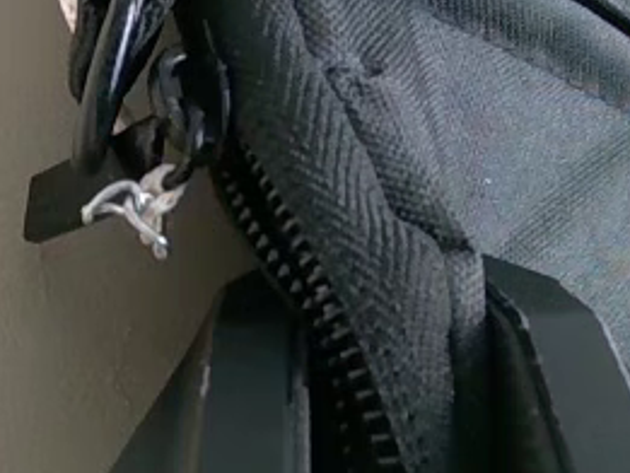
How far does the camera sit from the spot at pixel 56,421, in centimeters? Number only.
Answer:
10
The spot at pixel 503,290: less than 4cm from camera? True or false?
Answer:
false
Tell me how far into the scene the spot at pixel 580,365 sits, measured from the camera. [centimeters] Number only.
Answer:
7
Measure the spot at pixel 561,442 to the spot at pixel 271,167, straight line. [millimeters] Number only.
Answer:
30
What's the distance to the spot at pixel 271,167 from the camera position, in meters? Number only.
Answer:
0.08
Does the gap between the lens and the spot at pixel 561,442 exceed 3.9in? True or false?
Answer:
false
